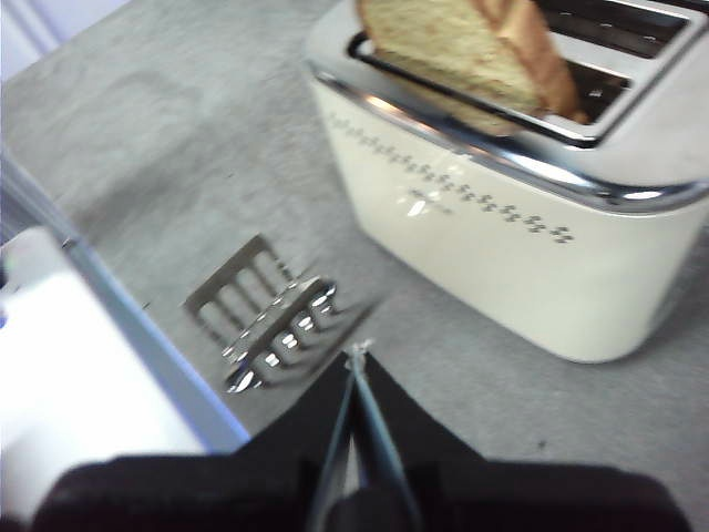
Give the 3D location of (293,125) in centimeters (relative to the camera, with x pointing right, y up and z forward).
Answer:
(-7.7, 15.2, 54.9)

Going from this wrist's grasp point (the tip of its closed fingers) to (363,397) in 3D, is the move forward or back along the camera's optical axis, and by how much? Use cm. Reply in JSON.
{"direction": "back", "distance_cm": 2.8}

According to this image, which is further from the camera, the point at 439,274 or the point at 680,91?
the point at 439,274

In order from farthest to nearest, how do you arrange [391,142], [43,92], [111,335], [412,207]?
1. [43,92]
2. [111,335]
3. [412,207]
4. [391,142]

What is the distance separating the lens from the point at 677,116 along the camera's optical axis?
0.210m

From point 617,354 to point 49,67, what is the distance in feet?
2.774

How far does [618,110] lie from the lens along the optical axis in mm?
220

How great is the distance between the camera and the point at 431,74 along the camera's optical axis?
259 millimetres

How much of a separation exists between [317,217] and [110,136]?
326 mm

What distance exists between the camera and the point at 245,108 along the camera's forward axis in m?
0.586

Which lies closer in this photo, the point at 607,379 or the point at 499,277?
the point at 499,277

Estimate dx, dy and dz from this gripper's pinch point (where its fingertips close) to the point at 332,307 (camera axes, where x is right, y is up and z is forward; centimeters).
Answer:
(-2.5, -0.9, 27.3)

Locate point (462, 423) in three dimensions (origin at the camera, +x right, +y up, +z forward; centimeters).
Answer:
(6.6, -10.7, 33.5)

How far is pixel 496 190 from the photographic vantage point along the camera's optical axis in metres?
0.239

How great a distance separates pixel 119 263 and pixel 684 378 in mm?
483

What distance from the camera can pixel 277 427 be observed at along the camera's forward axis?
0.291 feet

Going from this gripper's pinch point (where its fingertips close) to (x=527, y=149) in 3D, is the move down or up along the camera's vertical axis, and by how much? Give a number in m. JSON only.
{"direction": "up", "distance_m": 0.077}

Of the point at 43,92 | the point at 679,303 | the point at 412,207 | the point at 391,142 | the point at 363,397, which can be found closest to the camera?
the point at 363,397

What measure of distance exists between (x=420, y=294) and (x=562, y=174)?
0.198 m

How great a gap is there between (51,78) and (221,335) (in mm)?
567

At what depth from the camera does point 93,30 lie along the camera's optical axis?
785mm

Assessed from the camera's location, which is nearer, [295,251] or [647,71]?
[647,71]

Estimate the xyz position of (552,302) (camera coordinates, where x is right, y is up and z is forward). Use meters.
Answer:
(0.106, -0.021, 0.280)

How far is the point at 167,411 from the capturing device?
0.384 m

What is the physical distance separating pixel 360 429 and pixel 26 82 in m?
0.862

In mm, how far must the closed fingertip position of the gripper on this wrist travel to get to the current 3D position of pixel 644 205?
139

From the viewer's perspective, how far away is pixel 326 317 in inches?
15.89
